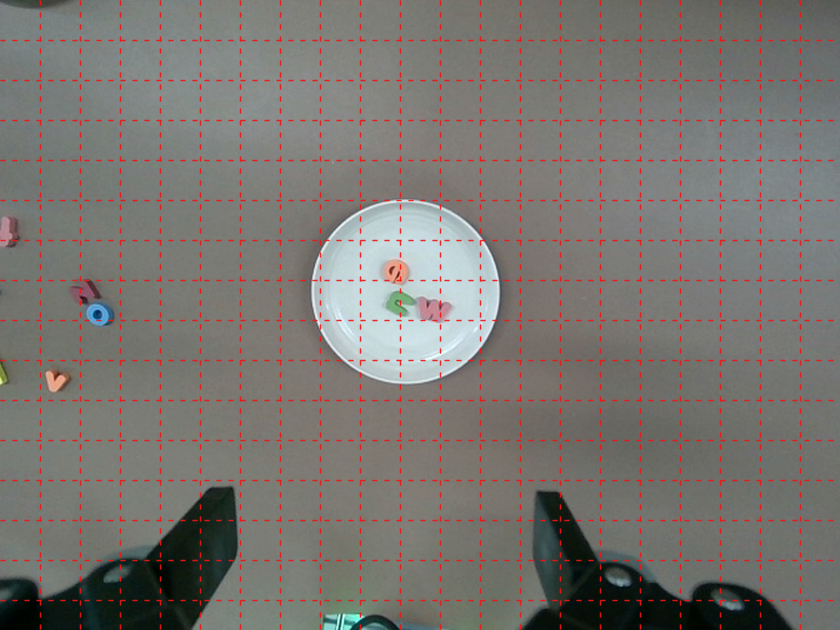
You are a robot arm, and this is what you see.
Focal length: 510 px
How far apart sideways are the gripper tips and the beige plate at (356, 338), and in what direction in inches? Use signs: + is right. -2.4
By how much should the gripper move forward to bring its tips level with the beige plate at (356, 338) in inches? 16.0
